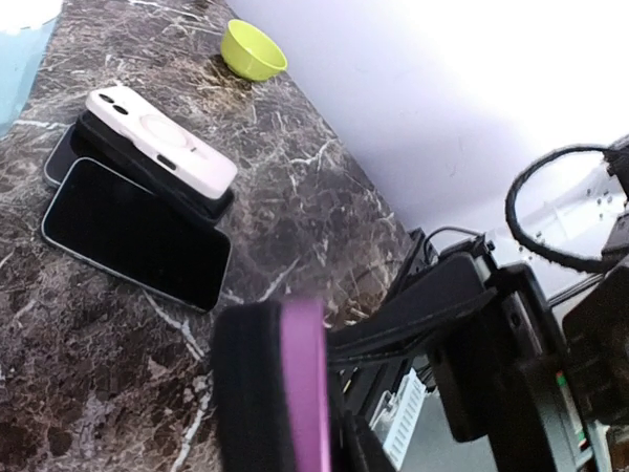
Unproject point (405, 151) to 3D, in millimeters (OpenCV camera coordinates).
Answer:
(178, -165, 680)

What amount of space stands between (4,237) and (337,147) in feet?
1.73

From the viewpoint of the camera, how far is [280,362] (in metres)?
0.06

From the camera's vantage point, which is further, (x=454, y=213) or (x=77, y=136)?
(x=454, y=213)

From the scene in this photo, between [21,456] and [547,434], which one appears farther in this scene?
[21,456]

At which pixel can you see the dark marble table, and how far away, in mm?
(289, 198), 432 mm

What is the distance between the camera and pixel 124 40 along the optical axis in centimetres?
34.8

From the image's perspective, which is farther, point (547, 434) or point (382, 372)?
point (382, 372)

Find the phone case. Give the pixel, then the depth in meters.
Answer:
(164,140), 0.278 meters

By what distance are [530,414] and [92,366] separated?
229 mm

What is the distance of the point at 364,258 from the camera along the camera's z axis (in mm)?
490

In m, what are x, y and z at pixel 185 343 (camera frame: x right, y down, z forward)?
(-0.094, 0.078, 0.242)

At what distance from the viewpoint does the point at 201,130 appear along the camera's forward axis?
0.37 meters

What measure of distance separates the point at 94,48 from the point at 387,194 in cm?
58.3

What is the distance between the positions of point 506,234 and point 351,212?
0.22 meters

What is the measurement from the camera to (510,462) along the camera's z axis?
10.6 centimetres

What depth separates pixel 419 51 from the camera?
60.2 cm

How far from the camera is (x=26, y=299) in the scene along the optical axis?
17.0 centimetres

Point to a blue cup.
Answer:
(6, 49)

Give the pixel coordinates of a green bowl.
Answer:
(253, 48)

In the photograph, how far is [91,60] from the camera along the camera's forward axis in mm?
297
